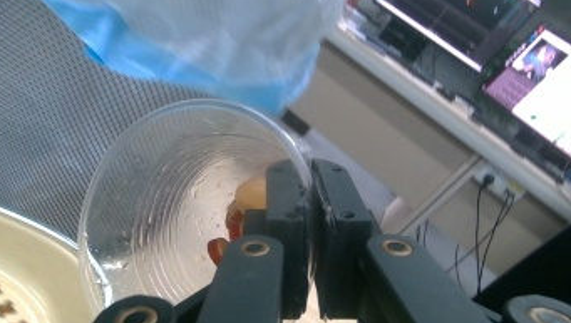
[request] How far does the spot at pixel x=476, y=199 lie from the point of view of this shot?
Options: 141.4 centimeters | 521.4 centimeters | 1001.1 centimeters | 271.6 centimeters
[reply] 141.4 centimeters
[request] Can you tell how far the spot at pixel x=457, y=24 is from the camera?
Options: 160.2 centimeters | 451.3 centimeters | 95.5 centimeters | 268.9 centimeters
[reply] 160.2 centimeters
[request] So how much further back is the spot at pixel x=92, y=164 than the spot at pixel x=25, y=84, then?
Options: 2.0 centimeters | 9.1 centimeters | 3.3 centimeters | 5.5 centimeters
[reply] 3.3 centimeters
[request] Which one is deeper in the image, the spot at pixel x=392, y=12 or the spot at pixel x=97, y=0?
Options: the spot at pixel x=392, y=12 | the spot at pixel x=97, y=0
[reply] the spot at pixel x=392, y=12
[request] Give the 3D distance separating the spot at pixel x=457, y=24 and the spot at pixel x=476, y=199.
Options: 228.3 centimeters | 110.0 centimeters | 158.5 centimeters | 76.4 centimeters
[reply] 76.4 centimeters
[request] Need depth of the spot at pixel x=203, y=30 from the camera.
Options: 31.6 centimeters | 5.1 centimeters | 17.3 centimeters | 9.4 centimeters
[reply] 17.3 centimeters
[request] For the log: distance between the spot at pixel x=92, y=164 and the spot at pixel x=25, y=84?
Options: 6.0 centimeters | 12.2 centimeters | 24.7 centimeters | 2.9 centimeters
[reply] 6.0 centimeters
